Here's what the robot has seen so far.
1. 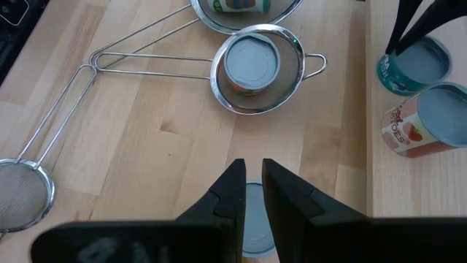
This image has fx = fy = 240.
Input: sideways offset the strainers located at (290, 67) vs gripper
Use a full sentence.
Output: The off-center distance of the strainers located at (290, 67) from the gripper centerline is 5.7 centimetres to the right.
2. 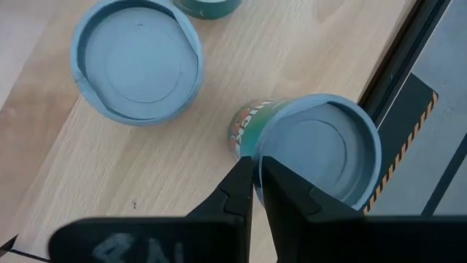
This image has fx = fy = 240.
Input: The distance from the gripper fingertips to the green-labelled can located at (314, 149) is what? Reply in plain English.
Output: Straight-line range from the fingertips to the green-labelled can located at (314, 149): 3.4 centimetres.
